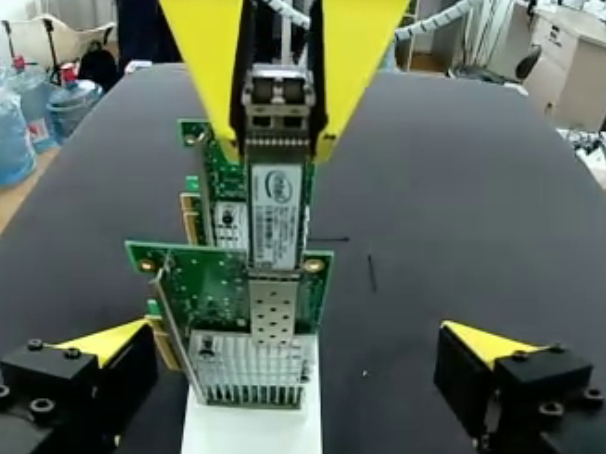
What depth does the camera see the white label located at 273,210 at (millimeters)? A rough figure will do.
104 mm

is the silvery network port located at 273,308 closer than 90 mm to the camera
no

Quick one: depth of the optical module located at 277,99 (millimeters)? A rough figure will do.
86 mm

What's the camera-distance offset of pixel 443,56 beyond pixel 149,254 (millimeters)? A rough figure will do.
2483 mm

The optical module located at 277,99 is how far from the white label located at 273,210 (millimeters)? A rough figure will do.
31 mm

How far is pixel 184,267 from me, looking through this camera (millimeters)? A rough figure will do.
117 mm

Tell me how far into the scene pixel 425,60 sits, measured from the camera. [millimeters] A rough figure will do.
2686 mm

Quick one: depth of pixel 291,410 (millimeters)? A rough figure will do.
217 mm

